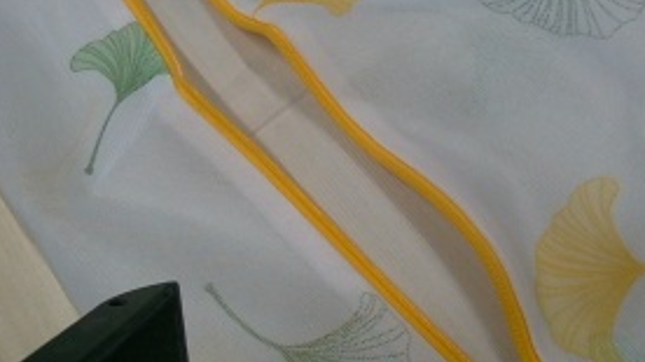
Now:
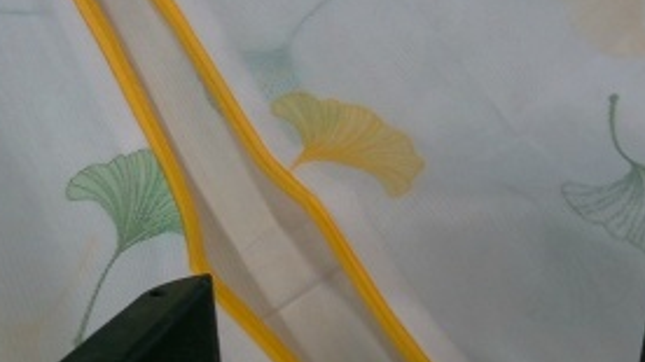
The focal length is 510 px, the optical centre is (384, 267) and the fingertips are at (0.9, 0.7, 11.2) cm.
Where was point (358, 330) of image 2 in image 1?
[324, 139]
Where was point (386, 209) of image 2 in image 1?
[332, 26]
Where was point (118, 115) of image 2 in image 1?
[108, 0]
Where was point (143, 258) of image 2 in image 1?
[138, 102]
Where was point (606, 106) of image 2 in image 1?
out of view
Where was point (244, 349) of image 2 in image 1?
[230, 157]
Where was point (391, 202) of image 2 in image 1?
[335, 19]
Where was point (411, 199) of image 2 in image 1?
[352, 16]
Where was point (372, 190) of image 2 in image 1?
[319, 14]
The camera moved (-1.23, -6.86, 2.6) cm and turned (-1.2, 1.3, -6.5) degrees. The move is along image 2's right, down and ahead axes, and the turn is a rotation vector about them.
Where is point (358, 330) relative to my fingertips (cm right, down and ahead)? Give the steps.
Match in image 1: (324, 139)
Lens distortion: small
Corrected for the turn = (324, 139) rotated by (1.2, -1.3, 6.5) degrees = (328, 121)
Disparity in y = 121 - 330 = -209 px
Pixels from centre = 121 - 267 = -146 px
Depth = (focal length × move down - pixels from centre × move ahead) / disparity = (510 × (-6.86) - (-146) × 2.6) / (-209) = (-3498.6 - (-379.6)) / (-209) = -3119 / (-209) = 14.9 cm
Right of the camera = (x - centre x) × depth / focal length = (358 - 384) × 14.9 / 510 = -0.8 cm
Down from the camera = (y - centre y) × depth / focal length = (330 - 267) × 14.9 / 510 = 1.8 cm
Offset = (right, down, depth) - fingertips = (-0.8, 1.8, 14.9) - (0.9, 0.7, 11.2) = (-1.7, 1.1, 3.7) cm
Between the fingers? no
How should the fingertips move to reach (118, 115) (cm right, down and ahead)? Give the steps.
Match in image 1: (108, 0)
Lens distortion: small
Corrected for the turn = (108, 0) rotated by (1.2, -1.3, 6.5) degrees = (123, -48)
Disparity in y = -48 - 115 = -163 px
Pixels from centre = -48 - 267 = -315 px
Depth = (focal length × move down - pixels from centre × move ahead) / disparity = (510 × (-6.86) - (-315) × 2.6) / (-163) = (-3498.6 - (-819)) / (-163) = -2679.6 / (-163) = 16.4 cm
Right of the camera ≈ -8.7 cm
Down from the camera ≈ -5.0 cm
Offset = (right, down, depth) - fingertips = (-8.7, -5.0, 16.4) - (0.9, 0.7, 11.2) = (-9.6, -5.7, 5.2) cm
Between the fingers? no
